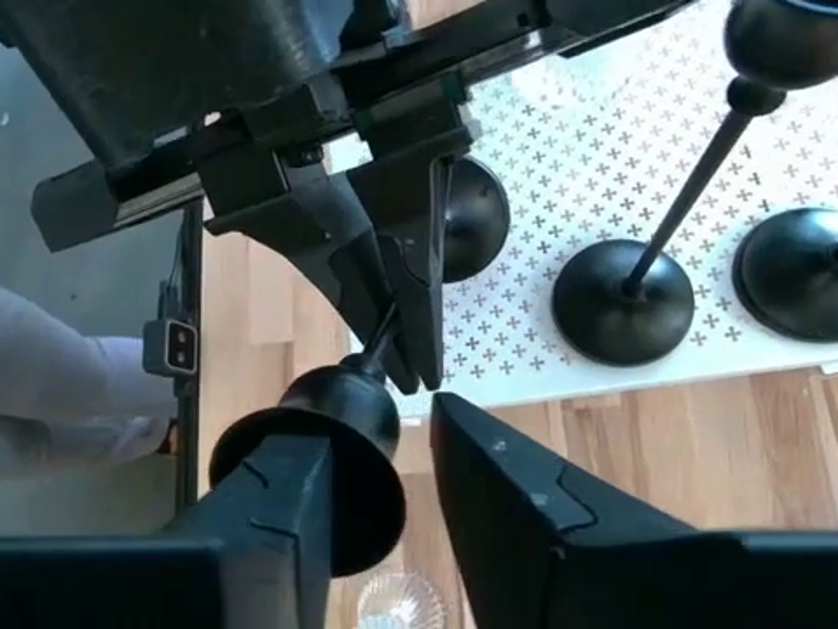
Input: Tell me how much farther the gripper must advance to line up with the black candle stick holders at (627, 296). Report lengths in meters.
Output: 0.169m.
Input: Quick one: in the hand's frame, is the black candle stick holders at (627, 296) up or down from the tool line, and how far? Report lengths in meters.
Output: Down by 0.033m.
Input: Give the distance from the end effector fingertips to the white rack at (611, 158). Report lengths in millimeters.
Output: 282mm.
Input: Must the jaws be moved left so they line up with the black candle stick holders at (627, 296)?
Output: Nope.
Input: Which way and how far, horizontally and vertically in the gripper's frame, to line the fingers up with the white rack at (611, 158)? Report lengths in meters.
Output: Right by 0.145m; up by 0.027m.
